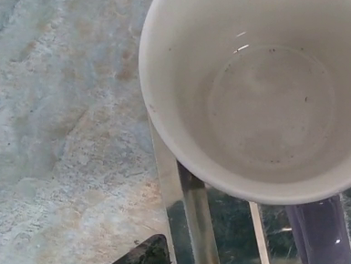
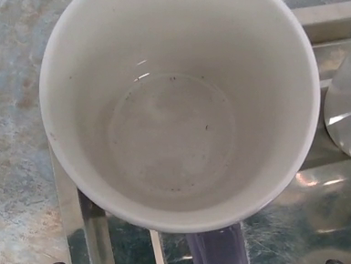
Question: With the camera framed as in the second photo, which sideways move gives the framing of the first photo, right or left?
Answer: Left.

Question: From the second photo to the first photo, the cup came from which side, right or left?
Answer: Left.

